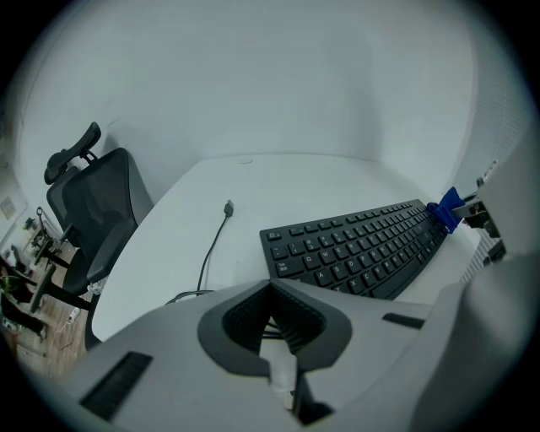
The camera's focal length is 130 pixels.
**Question:** How far would I have to move to get from the flat black keyboard at <353, 249> to point <172, 253> in a straight line?
**Answer:** 0.239 metres

**Question:** How far apart are point <251, 267> and the white desk at <279, 190> in real space, point to point?
**Answer:** 0.178 metres

**Question:** what is distance of point <379, 138> to the camera
**Answer:** 0.444 metres

**Question:** Is the flat black keyboard at <353, 249> further back in the scene than the white desk at <279, 190>? Reply YES or NO.
**Answer:** NO

**Question:** Where along the depth axis is point <251, 267>, counting from the camera?
**Answer:** 0.143 metres

**Question:** how much farther is point <245, 144> compared to point <175, 229>
**Answer:** 0.278 metres

**Question:** Work out how much farther point <374, 178> lies from the camera than point <172, 253> does.
**Answer:** 0.189 metres

**Question:** Point <189, 231> — depth?
**Answer:** 0.184 metres

